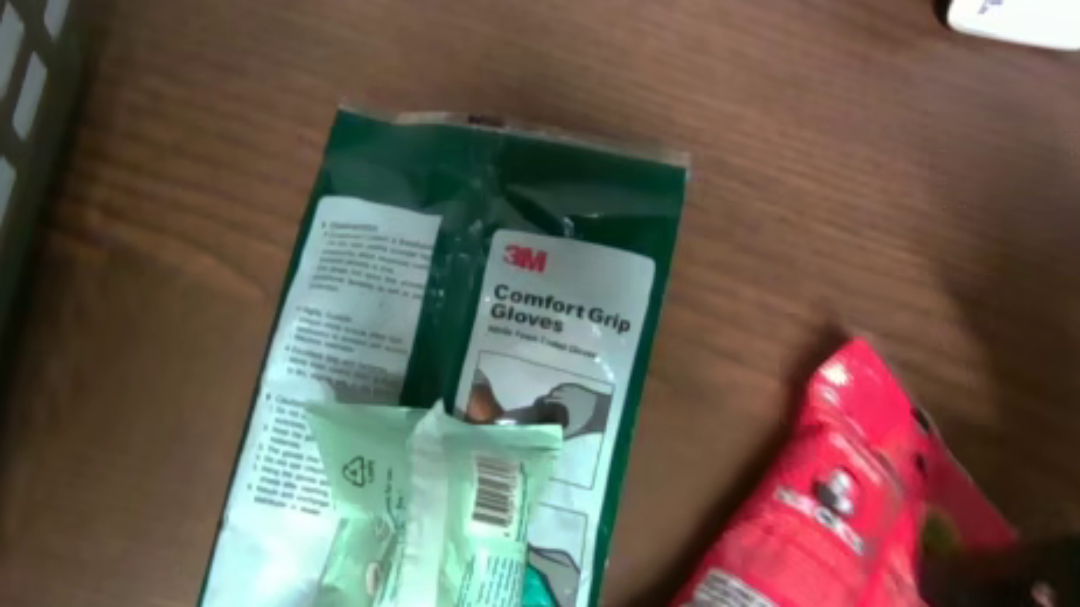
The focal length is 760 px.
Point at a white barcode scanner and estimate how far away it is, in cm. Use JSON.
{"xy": [1057, 12], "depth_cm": 33.5}
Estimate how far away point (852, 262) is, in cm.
32.2
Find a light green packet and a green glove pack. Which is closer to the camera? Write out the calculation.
Light green packet: pixel (437, 479), depth ≈ 23.0 cm
Green glove pack: pixel (472, 302), depth ≈ 27.2 cm
Compare the depths: 23.0 < 27.2
Answer: light green packet
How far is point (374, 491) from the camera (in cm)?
22.6
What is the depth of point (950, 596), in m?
0.260
